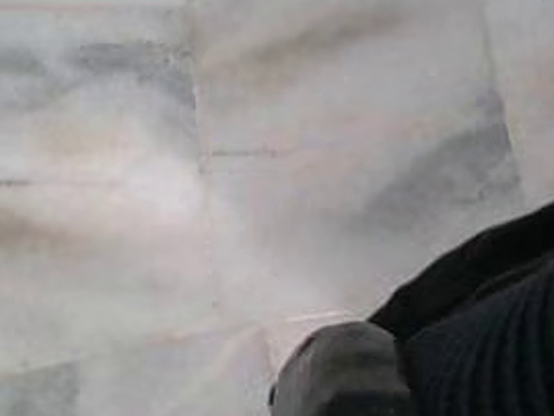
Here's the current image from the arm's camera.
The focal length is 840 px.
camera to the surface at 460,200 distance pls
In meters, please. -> 0.817 m
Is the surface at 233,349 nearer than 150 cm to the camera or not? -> yes
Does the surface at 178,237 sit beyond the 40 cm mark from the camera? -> yes
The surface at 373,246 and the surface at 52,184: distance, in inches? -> 12.6 in
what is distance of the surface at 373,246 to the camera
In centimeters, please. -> 79.9 cm
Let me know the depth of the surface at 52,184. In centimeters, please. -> 84.1 cm
